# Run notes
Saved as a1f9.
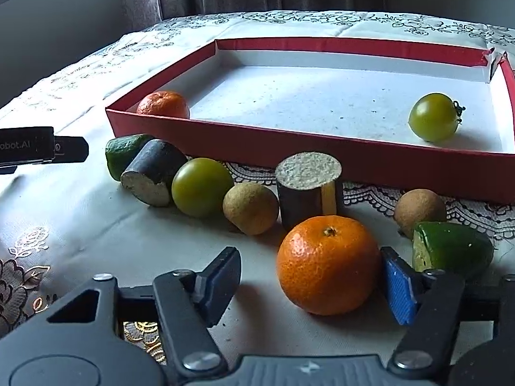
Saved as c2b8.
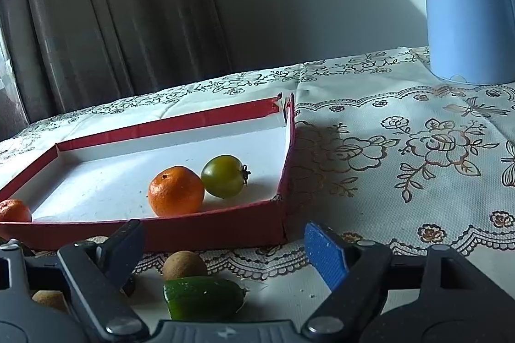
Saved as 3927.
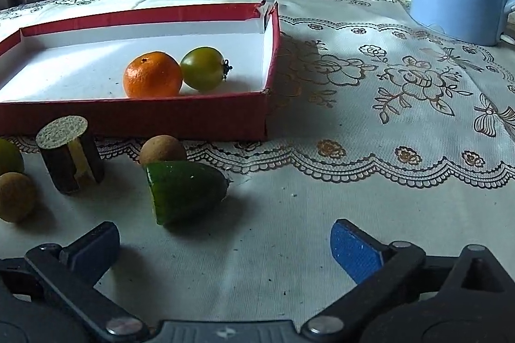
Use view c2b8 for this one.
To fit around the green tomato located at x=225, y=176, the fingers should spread 3.4 cm.
